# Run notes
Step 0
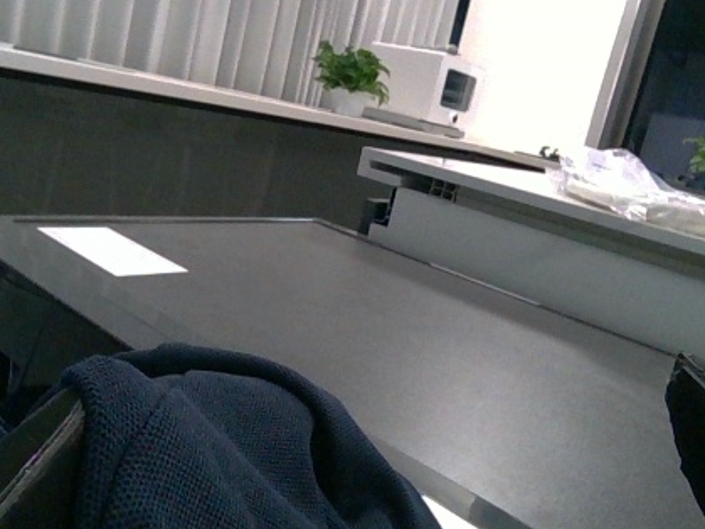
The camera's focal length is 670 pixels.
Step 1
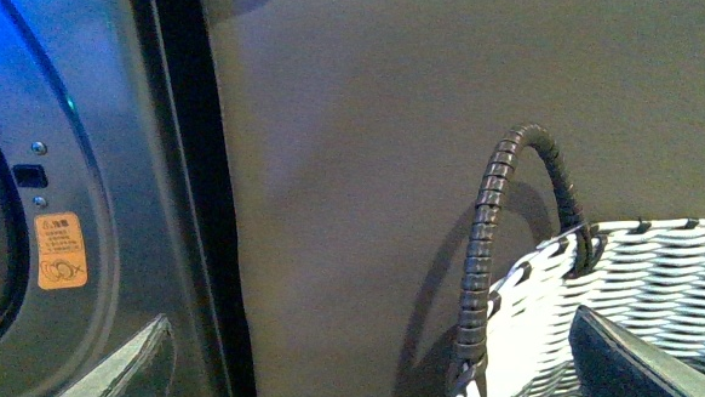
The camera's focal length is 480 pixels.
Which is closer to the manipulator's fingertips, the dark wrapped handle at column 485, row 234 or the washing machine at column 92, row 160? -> The dark wrapped handle.
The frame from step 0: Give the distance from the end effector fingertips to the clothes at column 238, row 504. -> About 0.027 m.
